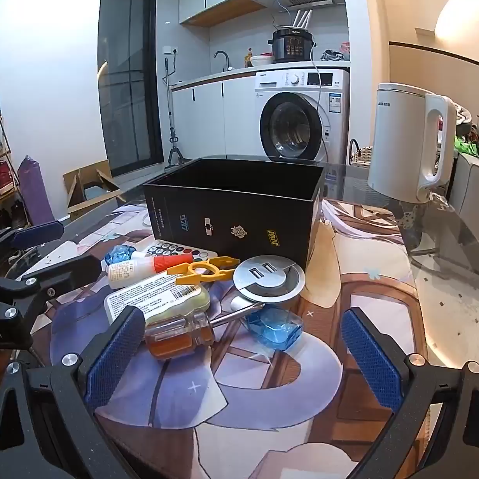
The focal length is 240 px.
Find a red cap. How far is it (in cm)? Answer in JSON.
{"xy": [161, 262], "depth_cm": 20.6}
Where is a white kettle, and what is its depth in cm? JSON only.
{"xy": [408, 116], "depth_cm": 30.1}
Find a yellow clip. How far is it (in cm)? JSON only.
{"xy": [192, 278], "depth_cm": 18.1}
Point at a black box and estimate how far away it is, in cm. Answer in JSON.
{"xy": [237, 207], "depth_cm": 20.8}
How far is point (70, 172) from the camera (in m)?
1.147
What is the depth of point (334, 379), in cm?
12.6
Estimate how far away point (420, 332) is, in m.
0.143
